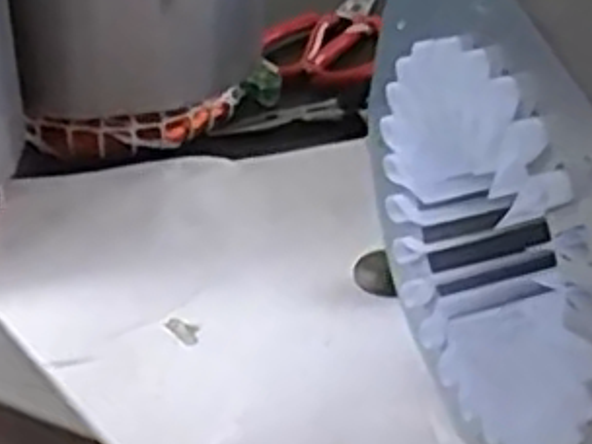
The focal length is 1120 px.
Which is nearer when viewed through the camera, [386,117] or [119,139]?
[386,117]

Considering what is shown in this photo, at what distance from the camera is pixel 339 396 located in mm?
372

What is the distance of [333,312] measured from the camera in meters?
0.418

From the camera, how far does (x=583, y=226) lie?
0.835ft

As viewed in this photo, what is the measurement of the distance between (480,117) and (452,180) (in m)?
0.035

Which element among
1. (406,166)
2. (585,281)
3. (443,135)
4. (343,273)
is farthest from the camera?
(343,273)

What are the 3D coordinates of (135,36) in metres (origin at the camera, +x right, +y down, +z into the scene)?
(-0.075, -0.087, 0.515)

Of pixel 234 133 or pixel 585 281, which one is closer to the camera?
pixel 585 281

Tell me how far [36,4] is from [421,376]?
0.823ft

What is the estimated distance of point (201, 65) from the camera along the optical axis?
1.765 ft

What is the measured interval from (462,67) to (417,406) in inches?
5.06

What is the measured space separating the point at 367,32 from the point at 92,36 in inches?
7.97

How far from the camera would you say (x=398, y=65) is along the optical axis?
1.055 ft

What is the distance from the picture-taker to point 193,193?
51.1 centimetres

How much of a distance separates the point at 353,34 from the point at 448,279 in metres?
0.349

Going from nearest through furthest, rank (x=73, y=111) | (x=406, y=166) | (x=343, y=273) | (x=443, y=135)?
1. (x=443, y=135)
2. (x=406, y=166)
3. (x=343, y=273)
4. (x=73, y=111)

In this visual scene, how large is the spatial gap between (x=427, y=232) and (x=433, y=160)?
0.028 metres

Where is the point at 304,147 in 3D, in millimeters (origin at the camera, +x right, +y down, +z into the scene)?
(4, -37, 544)

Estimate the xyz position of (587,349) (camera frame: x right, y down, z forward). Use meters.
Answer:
(0.068, 0.029, 0.264)

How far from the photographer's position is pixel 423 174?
0.329 meters

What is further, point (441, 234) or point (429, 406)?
point (429, 406)

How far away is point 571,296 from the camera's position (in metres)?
0.267

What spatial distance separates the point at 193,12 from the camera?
20.67 inches
